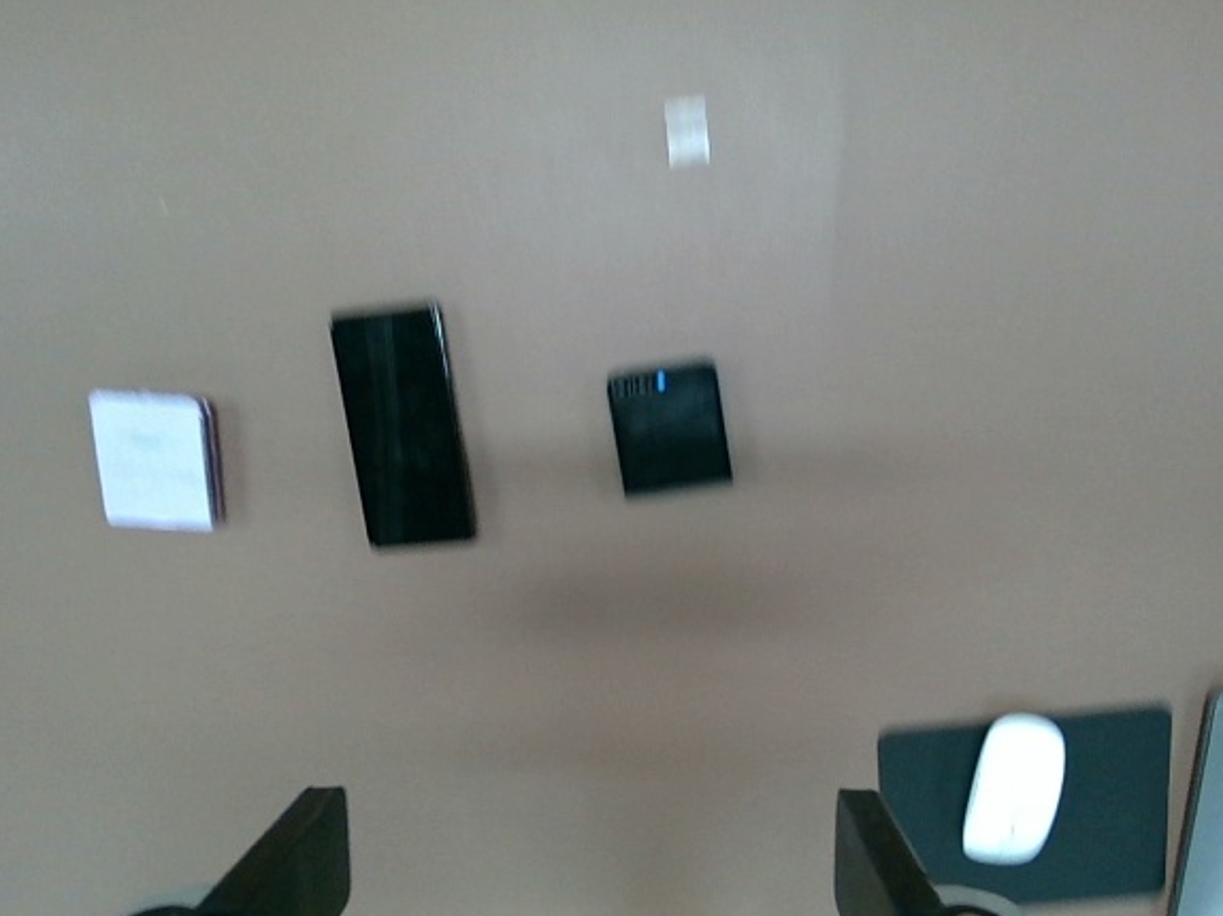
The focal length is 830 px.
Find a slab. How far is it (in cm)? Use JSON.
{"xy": [405, 424], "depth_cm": 53.1}
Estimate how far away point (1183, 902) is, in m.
0.604
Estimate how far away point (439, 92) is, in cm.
47.9
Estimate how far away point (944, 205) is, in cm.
48.9
